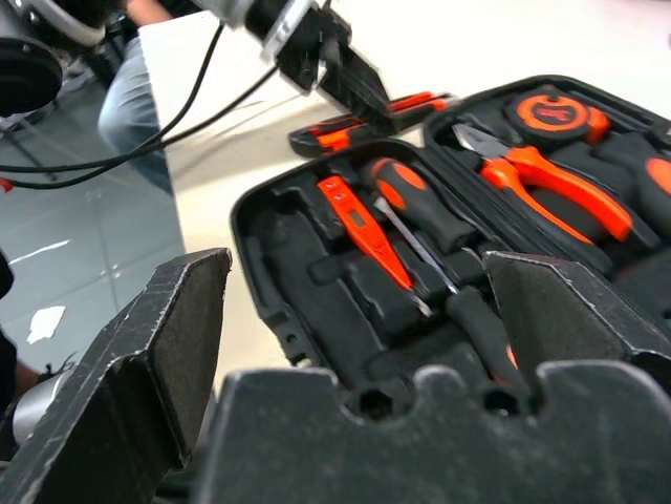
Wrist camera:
1. Let me know the depth of the point at x=145, y=444.
2.4 inches
2. Camera distance of the thin red tester screwdriver at pixel x=362, y=225?
10.2 inches
3. The point at x=593, y=372 — depth?
2.0 inches
4. Depth to the point at x=481, y=377, please.
7.3 inches
5. How far back from the point at x=396, y=354 is the point at x=283, y=193 along the optical axis?
2.9 inches
6. What's the spatial distance between the point at x=283, y=193 and the thin red tester screwdriver at pixel x=362, y=225?
2.6 inches
7. Looking at this photo, what's the depth of the point at x=576, y=138?
11.0 inches
8. From this vantage point, how far off is the point at x=655, y=249?
8.6 inches
